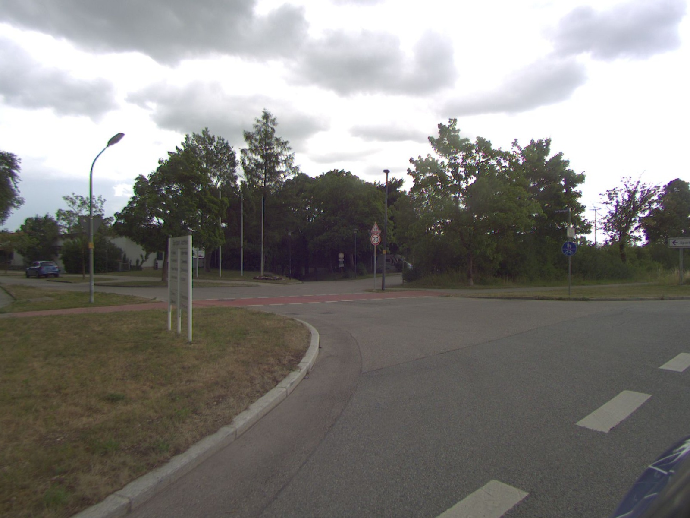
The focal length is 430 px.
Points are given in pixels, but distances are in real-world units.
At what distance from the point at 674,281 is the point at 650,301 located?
13286 millimetres

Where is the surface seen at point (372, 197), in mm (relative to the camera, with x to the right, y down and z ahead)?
(3532, -7714, 55482)

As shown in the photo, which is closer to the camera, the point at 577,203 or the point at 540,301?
the point at 540,301

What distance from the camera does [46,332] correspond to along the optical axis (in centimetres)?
754

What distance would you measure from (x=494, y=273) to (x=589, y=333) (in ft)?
66.8

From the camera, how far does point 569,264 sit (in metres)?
33.1

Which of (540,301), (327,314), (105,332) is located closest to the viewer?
(105,332)

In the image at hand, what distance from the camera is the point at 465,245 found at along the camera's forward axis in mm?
28460

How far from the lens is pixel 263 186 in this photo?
3973 centimetres

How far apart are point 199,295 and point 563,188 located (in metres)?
26.2

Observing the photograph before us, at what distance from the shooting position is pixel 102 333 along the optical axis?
7589 mm

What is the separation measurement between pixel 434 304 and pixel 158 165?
22209 mm

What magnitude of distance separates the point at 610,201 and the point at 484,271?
1780 centimetres

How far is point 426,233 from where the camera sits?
92.2 ft

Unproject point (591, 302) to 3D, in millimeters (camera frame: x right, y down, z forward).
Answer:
(8122, 1396, 14749)

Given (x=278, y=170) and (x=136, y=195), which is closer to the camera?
(x=136, y=195)

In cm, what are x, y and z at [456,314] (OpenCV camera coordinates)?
(299, 143, 1178)

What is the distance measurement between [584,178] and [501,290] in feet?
52.1

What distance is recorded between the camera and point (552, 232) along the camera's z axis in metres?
31.3

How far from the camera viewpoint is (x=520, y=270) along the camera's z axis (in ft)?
97.9

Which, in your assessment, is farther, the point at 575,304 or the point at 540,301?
the point at 540,301

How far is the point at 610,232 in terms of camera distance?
3971 centimetres

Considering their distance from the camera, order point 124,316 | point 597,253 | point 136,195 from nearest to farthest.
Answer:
1. point 124,316
2. point 136,195
3. point 597,253
